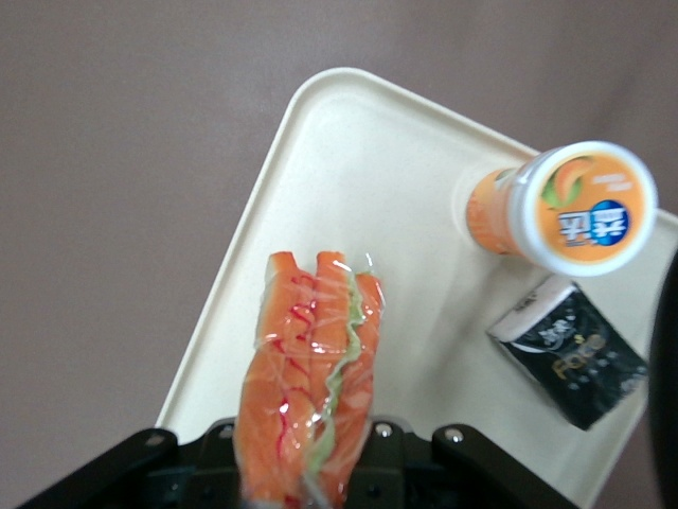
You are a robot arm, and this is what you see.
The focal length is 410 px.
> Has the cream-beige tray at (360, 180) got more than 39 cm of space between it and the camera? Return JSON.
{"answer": false}
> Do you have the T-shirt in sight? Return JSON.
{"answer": false}
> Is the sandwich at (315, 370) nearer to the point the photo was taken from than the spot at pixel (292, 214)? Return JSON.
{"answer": true}
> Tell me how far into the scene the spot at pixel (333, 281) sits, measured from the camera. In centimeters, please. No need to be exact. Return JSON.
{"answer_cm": 17}
